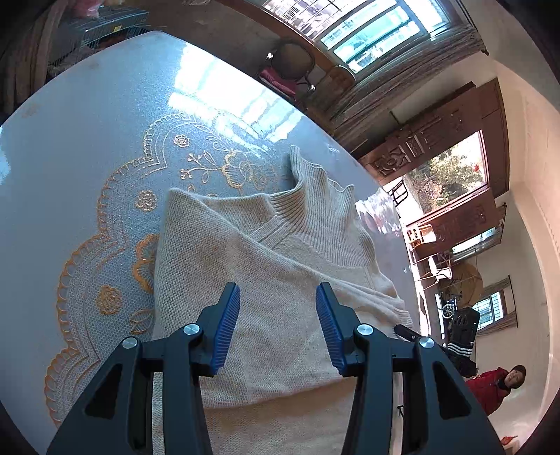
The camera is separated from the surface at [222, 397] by 0.11 metres.
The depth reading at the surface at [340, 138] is 2.28 metres.
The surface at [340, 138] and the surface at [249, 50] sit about 1.44 metres from each other.
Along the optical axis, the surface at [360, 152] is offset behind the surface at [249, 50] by 0.99 metres.
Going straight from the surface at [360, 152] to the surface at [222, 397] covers 2.85 metres.
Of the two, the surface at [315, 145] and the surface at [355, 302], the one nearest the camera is the surface at [355, 302].
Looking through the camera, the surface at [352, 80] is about 1.75 metres away.
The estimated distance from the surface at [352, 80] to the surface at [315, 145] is 2.12 metres.
